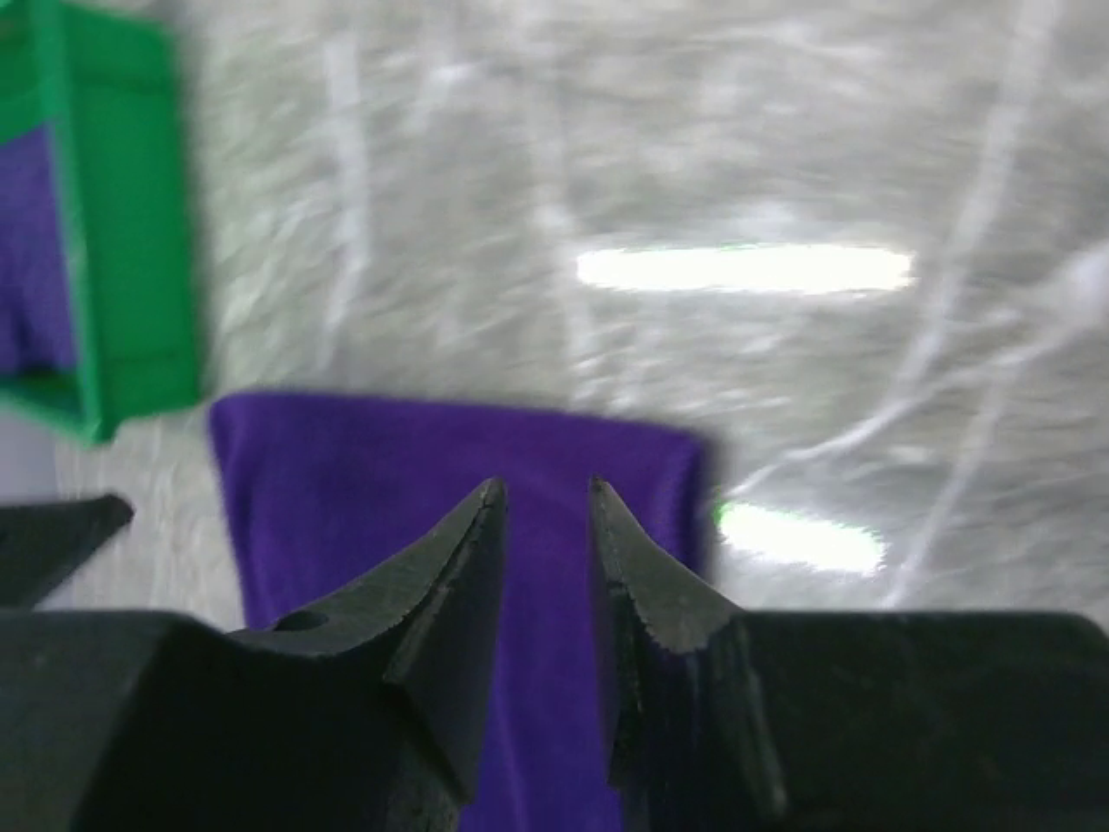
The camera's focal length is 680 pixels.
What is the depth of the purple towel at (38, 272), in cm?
49.8
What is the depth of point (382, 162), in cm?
28.6
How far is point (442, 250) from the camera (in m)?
0.271
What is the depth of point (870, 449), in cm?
18.2
